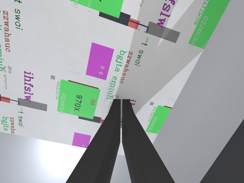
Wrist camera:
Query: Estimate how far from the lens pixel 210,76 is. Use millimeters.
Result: 102mm
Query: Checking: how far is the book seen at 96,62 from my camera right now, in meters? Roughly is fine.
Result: 0.08m
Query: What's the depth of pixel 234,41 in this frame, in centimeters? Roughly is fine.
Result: 9cm
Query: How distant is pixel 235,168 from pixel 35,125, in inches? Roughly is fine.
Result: 22in
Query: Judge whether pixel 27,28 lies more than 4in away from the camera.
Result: no
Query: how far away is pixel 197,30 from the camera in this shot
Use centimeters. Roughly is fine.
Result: 7cm
